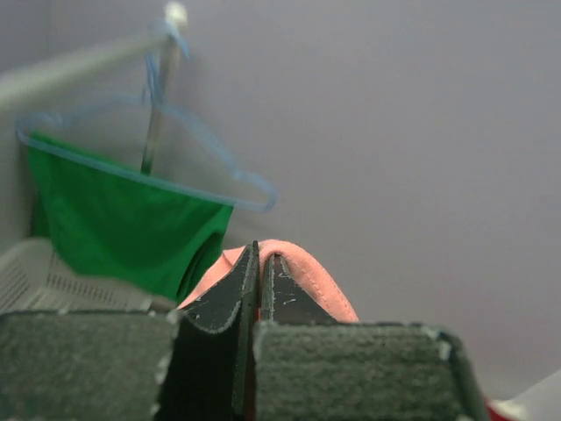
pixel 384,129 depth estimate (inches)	21
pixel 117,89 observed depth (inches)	21
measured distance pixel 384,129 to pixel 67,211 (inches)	21
